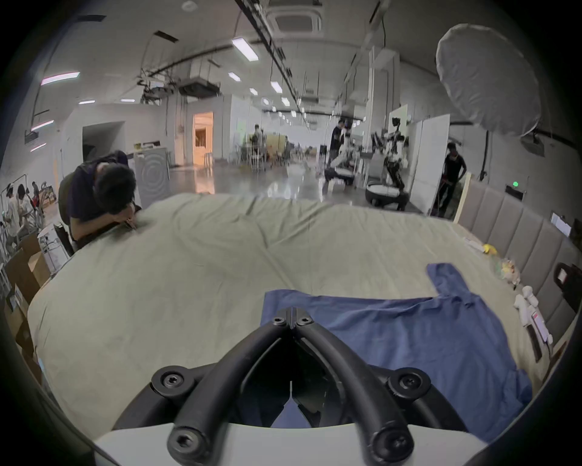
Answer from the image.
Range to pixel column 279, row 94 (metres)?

5.589 metres

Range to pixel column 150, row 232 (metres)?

0.508 metres

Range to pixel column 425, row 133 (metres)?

2.185 metres

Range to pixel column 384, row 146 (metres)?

2.096 metres

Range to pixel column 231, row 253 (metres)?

0.450 metres

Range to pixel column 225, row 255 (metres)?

0.439 metres

